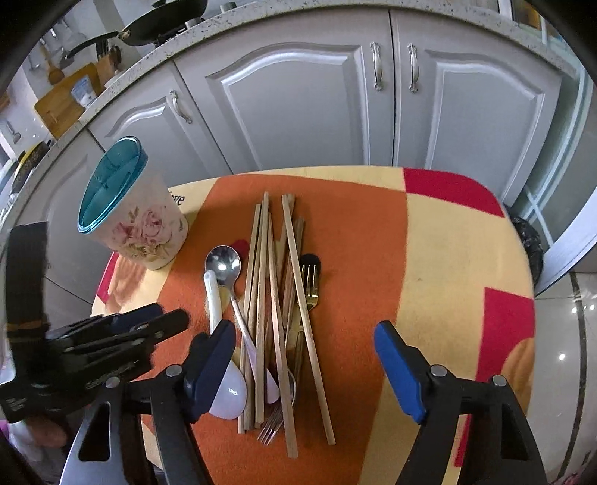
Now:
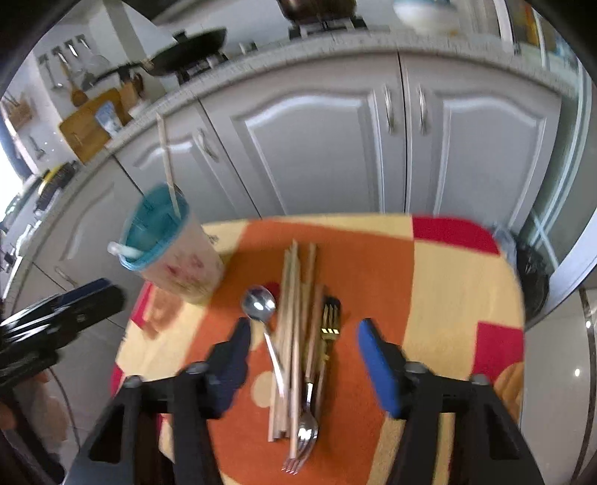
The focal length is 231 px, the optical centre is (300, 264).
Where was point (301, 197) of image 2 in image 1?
[280, 159]
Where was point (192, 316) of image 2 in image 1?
[153, 284]
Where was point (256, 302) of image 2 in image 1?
[220, 264]
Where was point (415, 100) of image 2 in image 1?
[406, 58]
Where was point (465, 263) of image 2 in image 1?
[466, 221]
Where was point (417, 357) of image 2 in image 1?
[417, 328]
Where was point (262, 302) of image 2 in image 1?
[227, 262]
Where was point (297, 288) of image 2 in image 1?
[268, 245]
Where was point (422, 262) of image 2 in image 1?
[416, 217]
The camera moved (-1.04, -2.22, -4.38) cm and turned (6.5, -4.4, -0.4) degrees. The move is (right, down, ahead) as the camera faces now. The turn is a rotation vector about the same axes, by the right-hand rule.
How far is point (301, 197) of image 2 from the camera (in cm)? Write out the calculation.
Same point in image 1: (280, 159)
Lens distortion: too large to triangulate
Estimated depth ≈ 62.7 cm
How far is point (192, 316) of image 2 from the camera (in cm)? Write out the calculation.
Same point in image 1: (153, 284)
Lens distortion: too large to triangulate
Estimated depth ≈ 30.1 cm
